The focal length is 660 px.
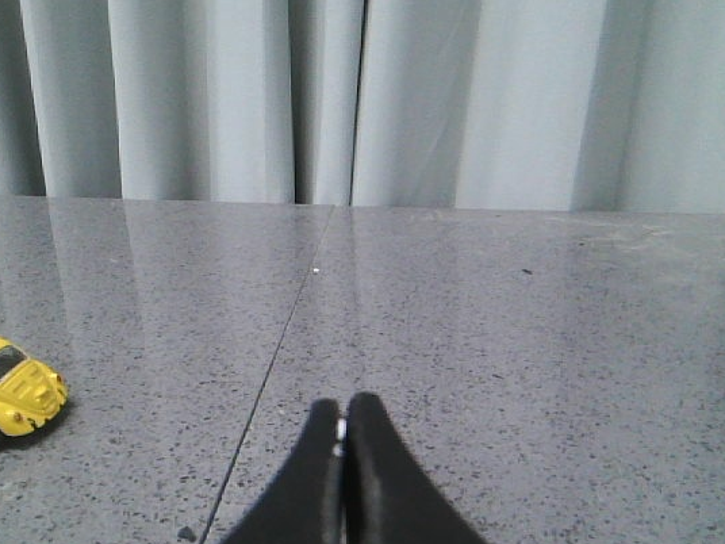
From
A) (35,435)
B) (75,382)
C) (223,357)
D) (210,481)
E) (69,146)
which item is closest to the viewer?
(210,481)

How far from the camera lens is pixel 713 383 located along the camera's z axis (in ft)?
1.177

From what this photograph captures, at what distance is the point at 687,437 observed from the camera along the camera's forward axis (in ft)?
1.018

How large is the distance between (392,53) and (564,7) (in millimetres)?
166

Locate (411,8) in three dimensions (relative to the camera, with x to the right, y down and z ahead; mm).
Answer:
(48, -255, 647)

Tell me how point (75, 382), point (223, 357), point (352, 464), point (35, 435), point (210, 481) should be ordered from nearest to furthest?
point (352, 464), point (210, 481), point (35, 435), point (75, 382), point (223, 357)

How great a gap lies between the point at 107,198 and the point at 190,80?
0.508 feet

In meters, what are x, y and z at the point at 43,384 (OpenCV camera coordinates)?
(-0.147, 0.052, 0.306)

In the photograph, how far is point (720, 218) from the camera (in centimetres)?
67.6

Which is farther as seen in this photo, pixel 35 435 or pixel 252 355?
pixel 252 355

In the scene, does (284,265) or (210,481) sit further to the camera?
(284,265)

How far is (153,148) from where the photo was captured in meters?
0.718

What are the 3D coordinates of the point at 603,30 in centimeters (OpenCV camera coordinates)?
(22.8, -22.8, 63.7)

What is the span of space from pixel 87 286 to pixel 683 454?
1.267 ft

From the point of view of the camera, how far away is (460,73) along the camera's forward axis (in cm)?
69.4

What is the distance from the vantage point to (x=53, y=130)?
72.4 cm

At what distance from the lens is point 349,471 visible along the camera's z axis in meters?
0.091

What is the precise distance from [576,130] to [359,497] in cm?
64.6

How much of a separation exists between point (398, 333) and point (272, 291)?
108 millimetres

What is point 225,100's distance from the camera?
0.690m

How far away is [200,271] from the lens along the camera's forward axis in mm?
505

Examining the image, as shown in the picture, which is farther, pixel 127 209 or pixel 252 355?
pixel 127 209

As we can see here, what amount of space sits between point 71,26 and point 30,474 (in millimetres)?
572
